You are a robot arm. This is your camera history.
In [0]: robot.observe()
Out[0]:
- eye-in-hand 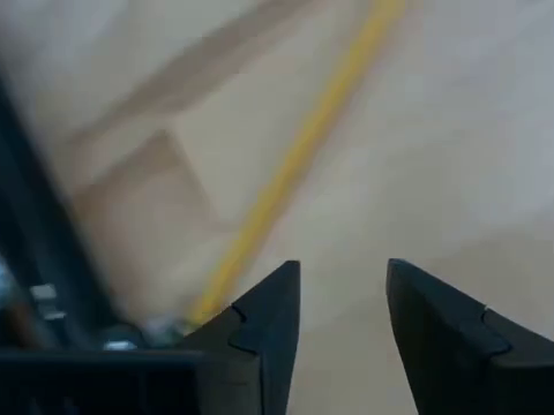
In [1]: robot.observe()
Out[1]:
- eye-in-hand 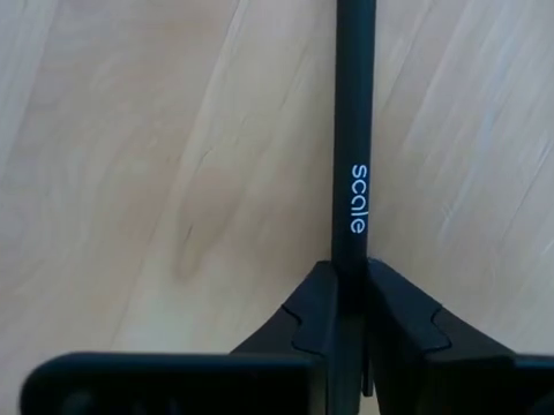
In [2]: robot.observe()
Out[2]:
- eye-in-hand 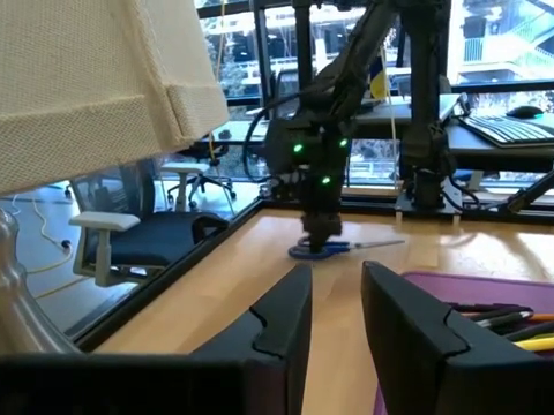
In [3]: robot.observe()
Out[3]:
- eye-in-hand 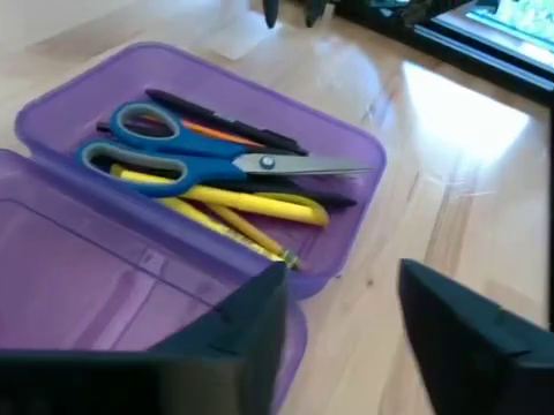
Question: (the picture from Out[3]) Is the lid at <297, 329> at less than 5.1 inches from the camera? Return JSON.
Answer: {"answer": false}

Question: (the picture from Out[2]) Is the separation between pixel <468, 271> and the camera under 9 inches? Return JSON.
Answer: {"answer": false}

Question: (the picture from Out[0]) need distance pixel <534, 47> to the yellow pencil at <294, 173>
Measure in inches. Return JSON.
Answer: {"answer_in": 3}

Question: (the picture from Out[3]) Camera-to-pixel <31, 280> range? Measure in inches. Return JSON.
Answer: {"answer_in": 8}

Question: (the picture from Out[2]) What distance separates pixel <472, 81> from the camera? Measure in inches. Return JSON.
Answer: {"answer_in": 115}

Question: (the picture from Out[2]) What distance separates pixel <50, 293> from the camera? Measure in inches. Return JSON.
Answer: {"answer_in": 92}

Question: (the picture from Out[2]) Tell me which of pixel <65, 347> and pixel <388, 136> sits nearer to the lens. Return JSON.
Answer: {"answer": "pixel <65, 347>"}

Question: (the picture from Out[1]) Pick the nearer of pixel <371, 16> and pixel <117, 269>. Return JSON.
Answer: {"answer": "pixel <371, 16>"}

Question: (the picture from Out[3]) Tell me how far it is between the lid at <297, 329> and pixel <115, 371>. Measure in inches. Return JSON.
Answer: {"answer_in": 8}

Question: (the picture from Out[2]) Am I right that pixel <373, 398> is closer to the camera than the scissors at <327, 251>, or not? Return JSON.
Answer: {"answer": true}

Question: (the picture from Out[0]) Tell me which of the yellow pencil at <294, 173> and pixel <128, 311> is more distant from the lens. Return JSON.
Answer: {"answer": "pixel <128, 311>"}

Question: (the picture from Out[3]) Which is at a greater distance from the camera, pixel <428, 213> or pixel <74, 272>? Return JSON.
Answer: {"answer": "pixel <428, 213>"}

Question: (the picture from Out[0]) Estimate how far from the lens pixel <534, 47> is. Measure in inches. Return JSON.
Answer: {"answer_in": 4}

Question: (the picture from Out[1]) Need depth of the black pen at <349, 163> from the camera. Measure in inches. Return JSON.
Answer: {"answer_in": 4}

